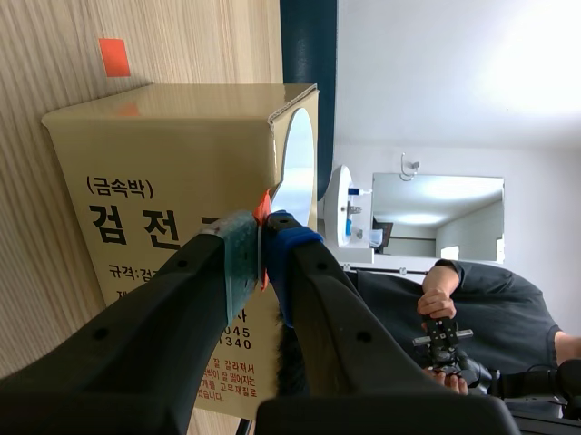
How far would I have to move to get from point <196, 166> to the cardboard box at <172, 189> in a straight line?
1.7 cm
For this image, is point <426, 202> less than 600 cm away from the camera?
Yes
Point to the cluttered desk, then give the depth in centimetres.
The camera can't see the cluttered desk from here.
